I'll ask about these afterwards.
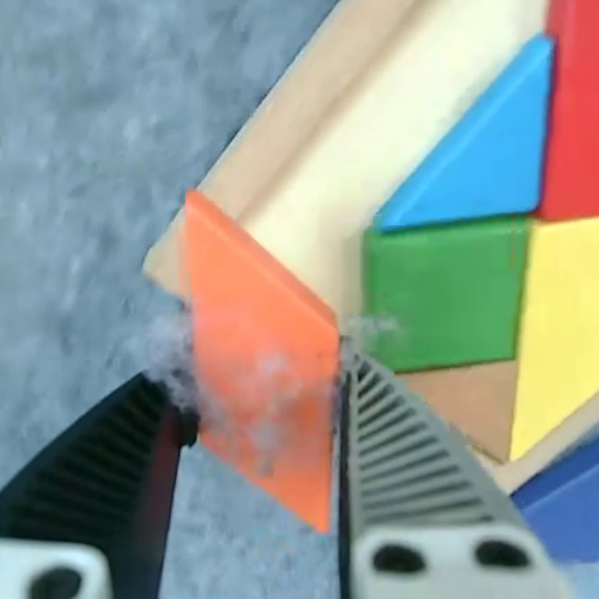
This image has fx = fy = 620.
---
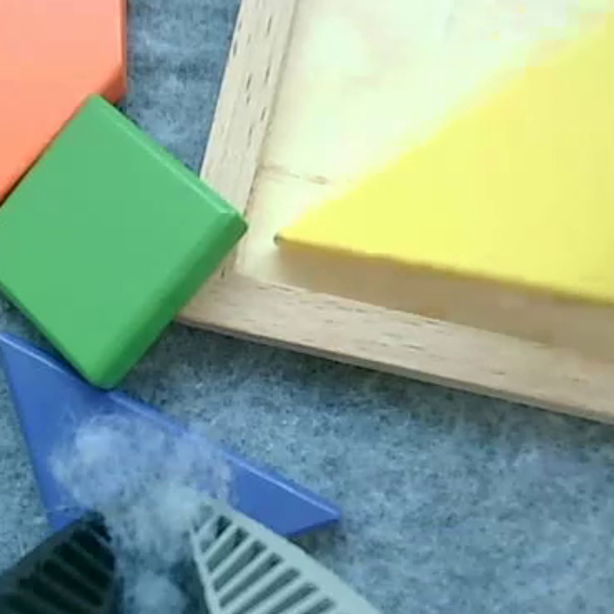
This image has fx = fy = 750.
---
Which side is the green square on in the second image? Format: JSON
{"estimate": "left"}
